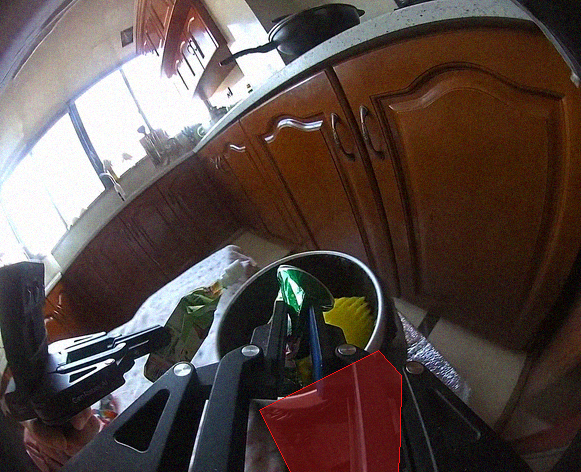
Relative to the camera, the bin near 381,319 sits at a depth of 17.8cm.
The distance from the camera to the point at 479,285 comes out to 36.1cm.
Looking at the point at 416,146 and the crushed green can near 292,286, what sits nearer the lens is the crushed green can near 292,286.
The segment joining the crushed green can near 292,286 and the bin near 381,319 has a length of 9.7cm.
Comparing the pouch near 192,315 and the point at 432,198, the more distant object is the point at 432,198.
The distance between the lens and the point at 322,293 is 13.0cm.
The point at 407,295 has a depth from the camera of 61.3cm.
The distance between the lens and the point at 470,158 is 23.8cm.
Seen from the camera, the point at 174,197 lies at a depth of 135.6cm.
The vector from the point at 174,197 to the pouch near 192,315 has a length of 145.7cm.
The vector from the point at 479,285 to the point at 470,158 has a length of 28.4cm.
